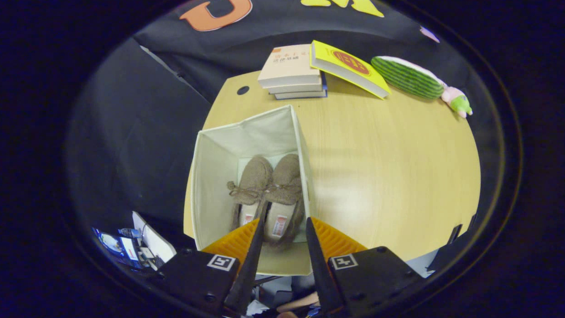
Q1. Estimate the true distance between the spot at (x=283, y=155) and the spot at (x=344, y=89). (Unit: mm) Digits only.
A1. 321

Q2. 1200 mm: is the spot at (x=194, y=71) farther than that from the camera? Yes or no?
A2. No.

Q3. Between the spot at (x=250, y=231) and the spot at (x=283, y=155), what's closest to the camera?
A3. spot at (x=250, y=231)

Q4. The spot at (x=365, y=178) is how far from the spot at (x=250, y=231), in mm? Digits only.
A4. 280

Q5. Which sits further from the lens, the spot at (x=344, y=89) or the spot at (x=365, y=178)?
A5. spot at (x=344, y=89)

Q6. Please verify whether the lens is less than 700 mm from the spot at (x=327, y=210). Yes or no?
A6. Yes.

